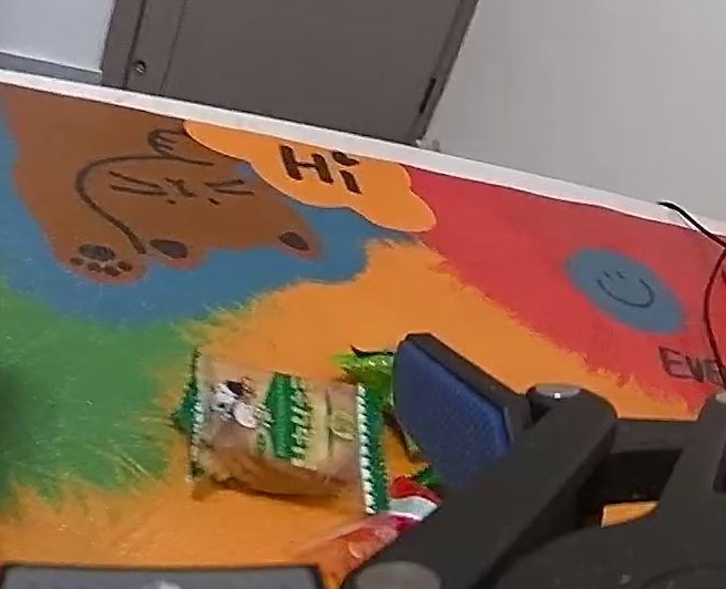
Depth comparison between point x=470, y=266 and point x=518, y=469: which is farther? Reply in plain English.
Comparing point x=518, y=469 and point x=470, y=266, the more distant object is point x=470, y=266.
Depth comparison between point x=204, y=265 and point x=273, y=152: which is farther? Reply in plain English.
Comparing point x=273, y=152 and point x=204, y=265, the more distant object is point x=273, y=152.
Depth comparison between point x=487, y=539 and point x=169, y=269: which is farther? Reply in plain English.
Comparing point x=169, y=269 and point x=487, y=539, the more distant object is point x=169, y=269.
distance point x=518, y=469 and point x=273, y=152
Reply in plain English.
Going straight from point x=518, y=469 to point x=273, y=152 covers 44.7 cm.
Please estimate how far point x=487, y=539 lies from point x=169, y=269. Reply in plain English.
The real-world distance between point x=487, y=539 and point x=169, y=269 is approximately 33.0 cm.
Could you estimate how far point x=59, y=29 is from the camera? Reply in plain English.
Looking through the camera, point x=59, y=29 is about 179.8 cm away.
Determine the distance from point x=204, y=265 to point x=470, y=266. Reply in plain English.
As the crow flies, point x=204, y=265 to point x=470, y=266 is 16.9 cm.
